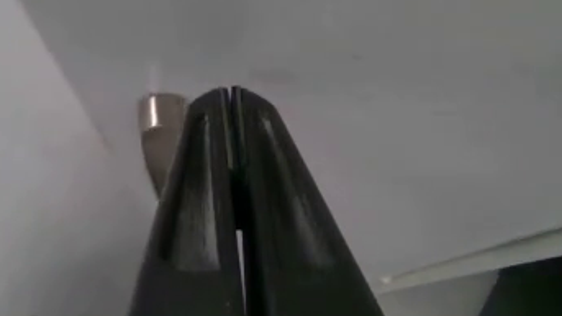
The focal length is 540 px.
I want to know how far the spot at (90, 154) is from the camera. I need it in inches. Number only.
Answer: 37.8
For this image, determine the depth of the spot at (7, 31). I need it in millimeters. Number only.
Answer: 1008
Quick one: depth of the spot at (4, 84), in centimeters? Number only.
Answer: 98.0
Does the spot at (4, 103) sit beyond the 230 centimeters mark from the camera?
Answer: No
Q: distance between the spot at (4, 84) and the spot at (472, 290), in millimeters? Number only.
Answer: 922
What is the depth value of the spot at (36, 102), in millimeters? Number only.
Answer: 979
